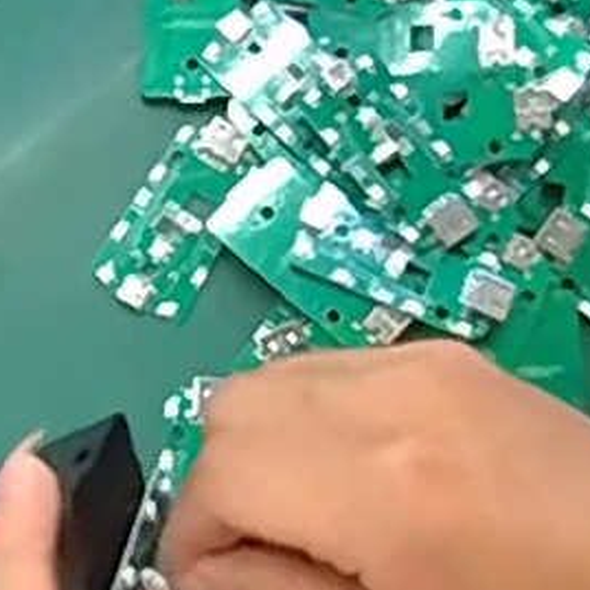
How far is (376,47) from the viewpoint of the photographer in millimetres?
391

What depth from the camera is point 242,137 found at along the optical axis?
1.260 ft

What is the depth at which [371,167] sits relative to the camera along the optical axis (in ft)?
1.236

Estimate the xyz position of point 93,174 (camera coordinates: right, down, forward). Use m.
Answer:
(-0.062, -0.037, 0.377)

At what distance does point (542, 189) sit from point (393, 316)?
6.8 cm

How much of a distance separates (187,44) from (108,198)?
56mm

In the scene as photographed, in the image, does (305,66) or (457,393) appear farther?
(305,66)

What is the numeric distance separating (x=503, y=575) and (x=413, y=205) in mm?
148

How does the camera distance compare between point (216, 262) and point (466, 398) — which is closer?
point (466, 398)

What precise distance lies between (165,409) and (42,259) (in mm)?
58

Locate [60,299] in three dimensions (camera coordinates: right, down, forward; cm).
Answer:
(-7.0, 0.1, 36.9)

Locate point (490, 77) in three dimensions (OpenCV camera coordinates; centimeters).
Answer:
(6.0, -6.7, 38.5)

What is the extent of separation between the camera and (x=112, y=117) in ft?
1.256

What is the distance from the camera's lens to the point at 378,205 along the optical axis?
0.376 m

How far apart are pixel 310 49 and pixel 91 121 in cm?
7.3

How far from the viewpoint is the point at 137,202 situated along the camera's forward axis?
0.379 meters

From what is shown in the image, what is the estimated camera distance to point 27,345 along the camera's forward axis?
366 mm

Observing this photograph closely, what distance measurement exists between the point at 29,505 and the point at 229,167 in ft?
0.525

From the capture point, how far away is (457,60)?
1.266 ft

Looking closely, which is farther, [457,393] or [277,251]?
[277,251]

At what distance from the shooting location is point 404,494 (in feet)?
0.812
